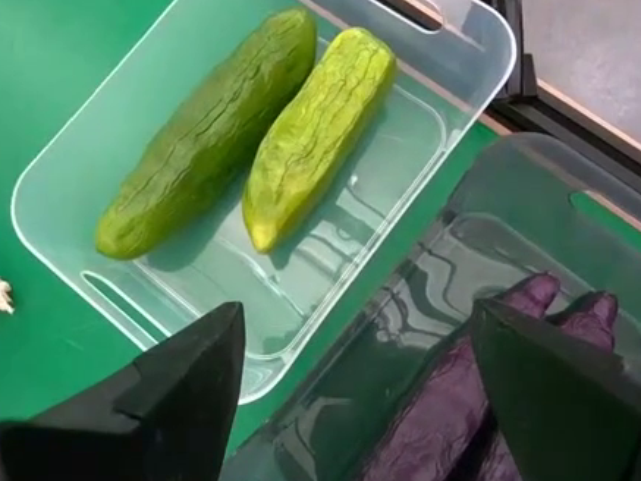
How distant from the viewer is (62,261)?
0.199 meters

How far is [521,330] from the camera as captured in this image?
86 millimetres

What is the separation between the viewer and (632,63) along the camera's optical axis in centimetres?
108.6

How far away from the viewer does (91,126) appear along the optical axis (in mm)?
209

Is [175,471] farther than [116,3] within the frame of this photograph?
No

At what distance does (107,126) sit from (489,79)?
0.582 feet

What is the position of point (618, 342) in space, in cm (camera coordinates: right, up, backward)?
(14.8, -5.1, -24.0)

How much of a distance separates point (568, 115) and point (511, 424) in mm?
207

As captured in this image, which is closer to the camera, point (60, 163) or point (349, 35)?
point (60, 163)

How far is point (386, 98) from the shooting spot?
0.278 meters

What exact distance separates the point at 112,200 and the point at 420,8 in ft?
0.576

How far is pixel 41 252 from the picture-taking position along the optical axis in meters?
0.188

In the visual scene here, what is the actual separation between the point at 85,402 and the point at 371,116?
0.214 meters

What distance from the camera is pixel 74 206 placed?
0.227m

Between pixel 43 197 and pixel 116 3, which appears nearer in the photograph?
pixel 43 197

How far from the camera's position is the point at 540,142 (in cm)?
18.3

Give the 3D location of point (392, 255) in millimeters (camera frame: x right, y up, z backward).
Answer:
(39, -8, -264)
